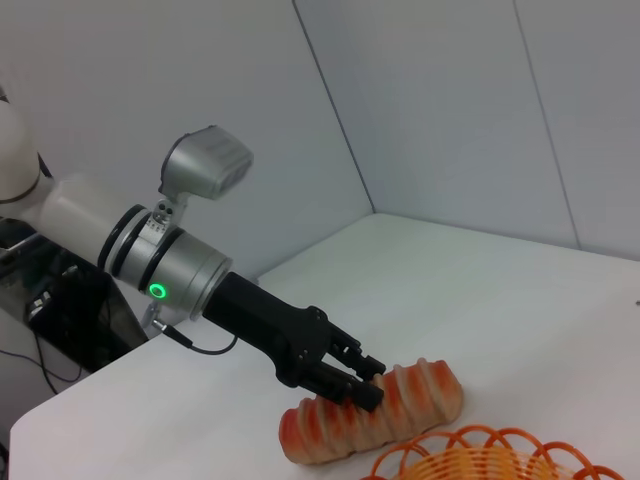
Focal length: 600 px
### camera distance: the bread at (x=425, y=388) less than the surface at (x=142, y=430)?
Yes

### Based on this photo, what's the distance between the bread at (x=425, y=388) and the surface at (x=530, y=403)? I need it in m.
Close to 0.077 m.

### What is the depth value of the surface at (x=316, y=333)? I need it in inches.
Approximately 17.5 in.

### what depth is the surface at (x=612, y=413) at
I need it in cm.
Maybe 41.1 cm.

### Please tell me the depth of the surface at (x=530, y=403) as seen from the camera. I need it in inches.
Roughly 17.7 in.

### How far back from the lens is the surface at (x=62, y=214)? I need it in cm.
41.3 cm, roughly.

